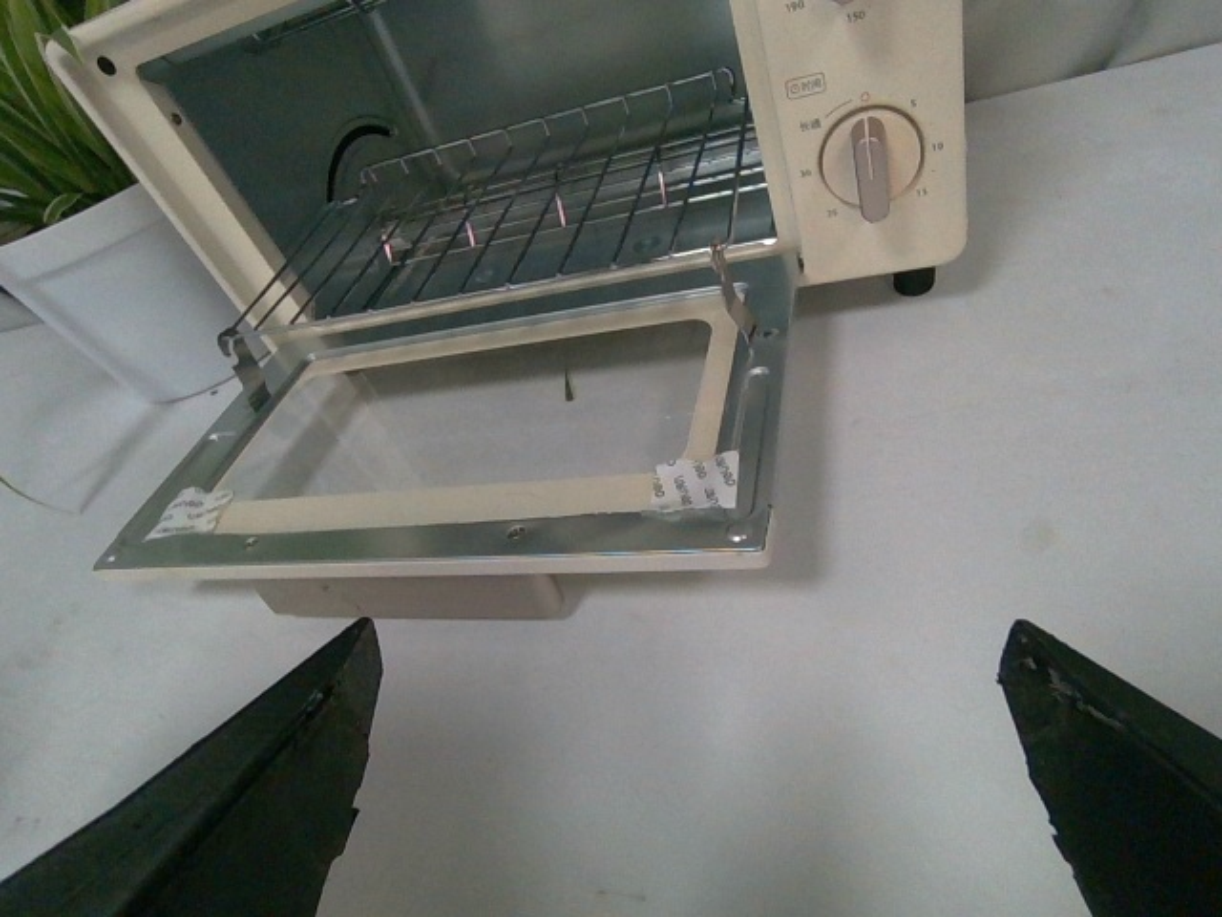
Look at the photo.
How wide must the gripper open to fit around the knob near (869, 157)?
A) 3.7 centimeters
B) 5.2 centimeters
A
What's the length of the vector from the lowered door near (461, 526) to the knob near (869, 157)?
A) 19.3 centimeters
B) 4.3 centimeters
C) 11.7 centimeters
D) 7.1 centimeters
A
